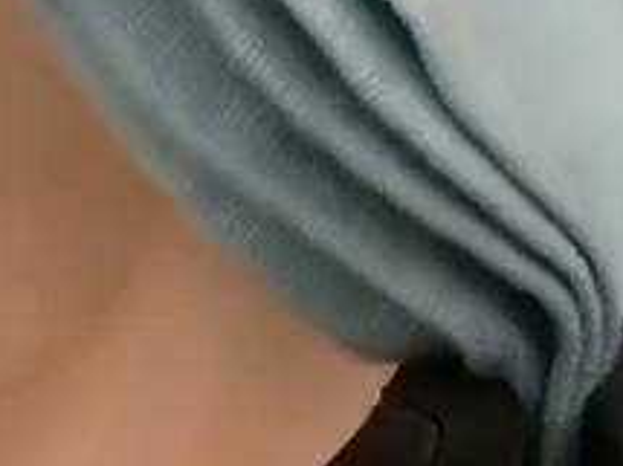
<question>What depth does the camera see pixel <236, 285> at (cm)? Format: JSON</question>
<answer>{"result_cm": 15.0}</answer>
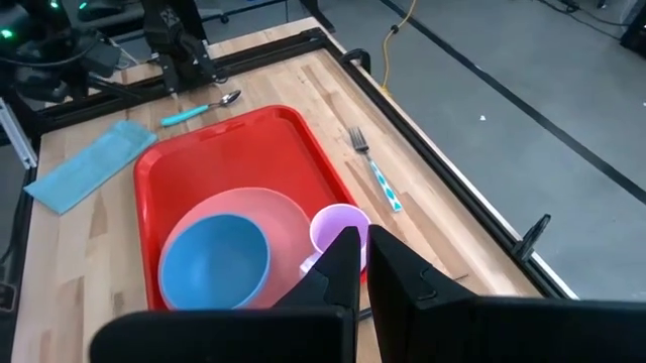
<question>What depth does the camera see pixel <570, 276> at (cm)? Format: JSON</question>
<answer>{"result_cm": 133.9}</answer>
